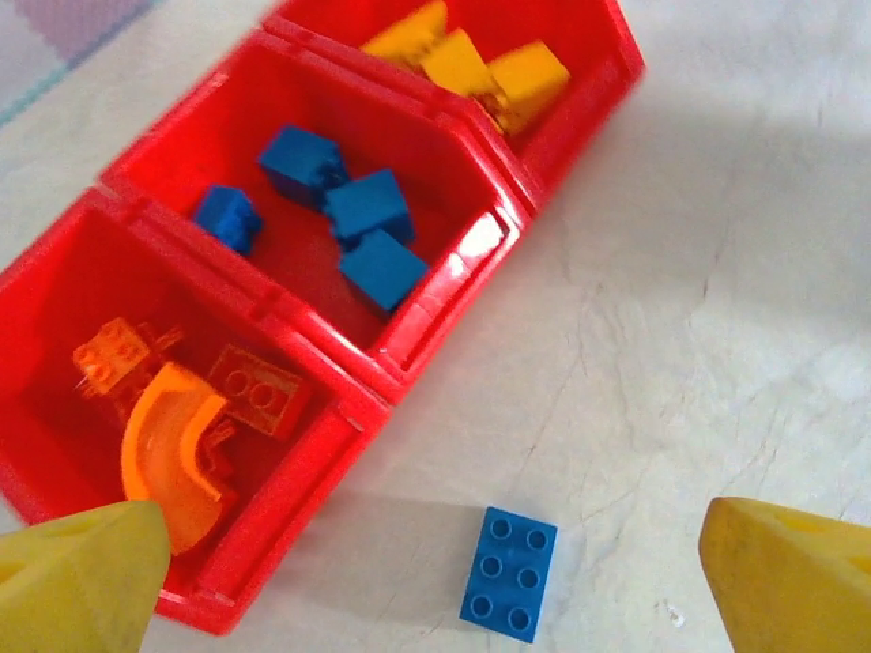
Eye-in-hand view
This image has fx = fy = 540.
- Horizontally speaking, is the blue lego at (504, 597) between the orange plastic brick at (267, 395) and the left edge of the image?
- no
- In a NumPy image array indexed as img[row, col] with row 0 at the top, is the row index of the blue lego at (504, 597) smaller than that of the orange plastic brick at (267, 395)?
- no
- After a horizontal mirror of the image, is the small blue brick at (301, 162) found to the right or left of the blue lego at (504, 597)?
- right
